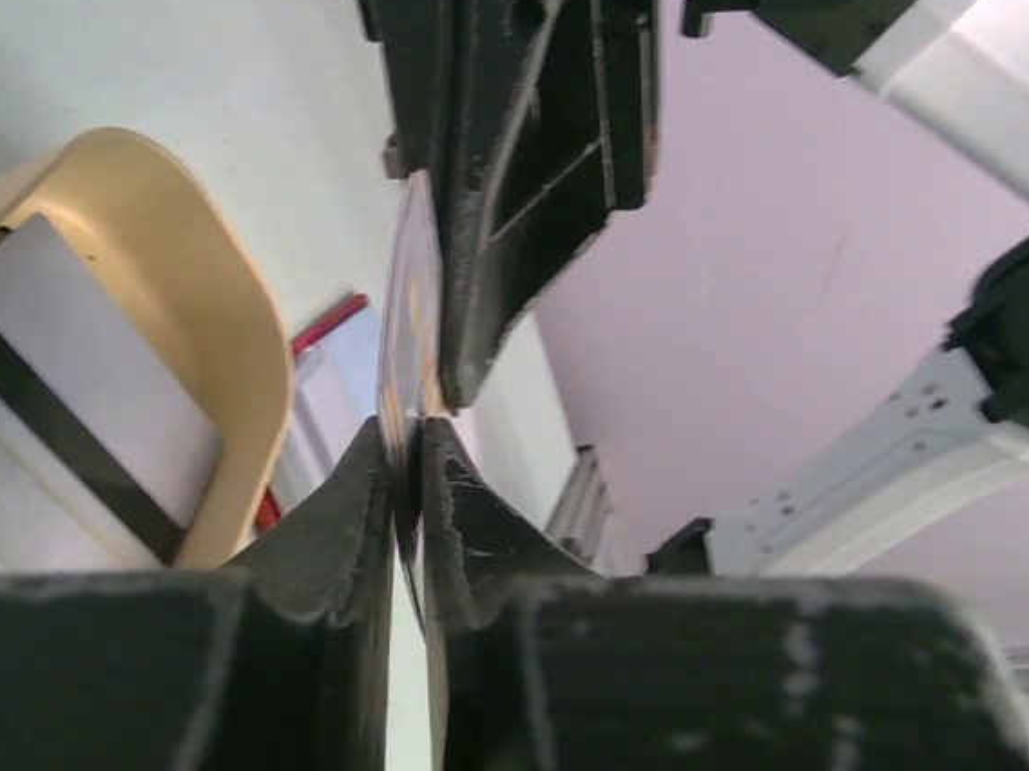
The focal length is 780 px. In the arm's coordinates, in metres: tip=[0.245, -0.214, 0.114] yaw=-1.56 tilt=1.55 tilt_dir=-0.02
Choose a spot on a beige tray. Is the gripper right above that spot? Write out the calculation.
Beige tray: at (115, 190)
Spot straight below the gripper: (80, 519)
Offset right in the picture: about -0.020 m (as if seen from straight overhead; perspective puts the point's pixel right of the landing spot)
Offset up in the picture: about 0.091 m
Picture right, in the arm's axes = (cos(yaw), sin(yaw)) = (cos(-1.56), sin(-1.56)) = (0.011, -1.000)
Picture up, in the arm's axes = (-sin(yaw), cos(yaw)) = (1.000, 0.011)
Move = offset right * picture right + offset up * picture up = -0.020 * (0.011, -1.000) + 0.091 * (1.000, 0.011) = (0.091, 0.021) m
New position = tip + move = (0.245, -0.214) + (0.091, 0.021) = (0.336, -0.193) m
Distance to move = sqrt(0.091^2 + 0.021^2) = 0.093 m
Lined up (within 0.02 m)? 0.093 >= 0.02, so no
